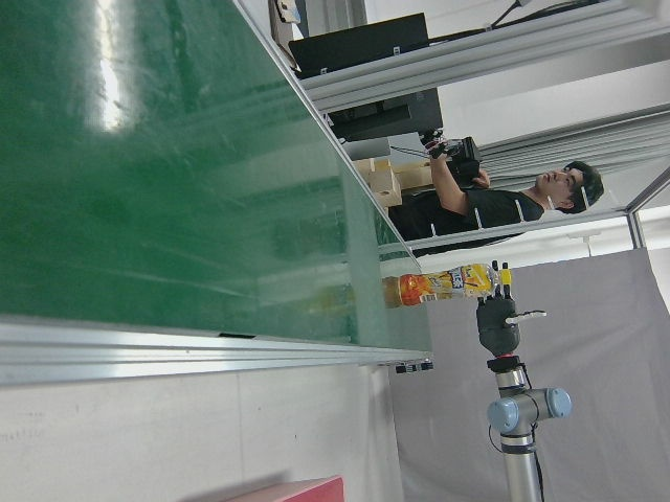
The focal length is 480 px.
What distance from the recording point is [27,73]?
16.2 centimetres

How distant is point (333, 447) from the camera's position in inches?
41.32

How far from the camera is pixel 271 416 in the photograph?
2.592 feet

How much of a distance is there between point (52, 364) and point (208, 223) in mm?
120

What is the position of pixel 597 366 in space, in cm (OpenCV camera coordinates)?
(84.1, 37.3, 155.6)

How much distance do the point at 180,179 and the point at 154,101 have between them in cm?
3.8

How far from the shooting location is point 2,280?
14.3cm

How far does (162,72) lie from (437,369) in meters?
1.606

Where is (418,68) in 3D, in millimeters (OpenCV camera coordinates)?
(117, -262, 691)

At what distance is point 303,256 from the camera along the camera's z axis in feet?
1.363

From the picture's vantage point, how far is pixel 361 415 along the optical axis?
1.308 metres

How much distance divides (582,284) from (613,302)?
10.8cm

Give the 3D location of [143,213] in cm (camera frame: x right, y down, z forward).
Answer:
(-8.4, -1.6, 21.0)

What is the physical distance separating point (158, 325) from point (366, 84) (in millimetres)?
587

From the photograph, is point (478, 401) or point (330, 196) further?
point (478, 401)

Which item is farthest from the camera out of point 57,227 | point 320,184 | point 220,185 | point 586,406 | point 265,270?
point 586,406

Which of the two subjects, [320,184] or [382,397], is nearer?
[320,184]

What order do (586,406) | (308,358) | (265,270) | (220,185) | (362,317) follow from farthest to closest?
(586,406) > (362,317) > (308,358) > (265,270) > (220,185)

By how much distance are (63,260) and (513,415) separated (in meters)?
1.177

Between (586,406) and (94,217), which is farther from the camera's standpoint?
(586,406)

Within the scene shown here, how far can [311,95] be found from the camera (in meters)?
0.731

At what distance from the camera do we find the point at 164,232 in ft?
0.731

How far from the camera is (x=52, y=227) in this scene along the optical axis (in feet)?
0.534
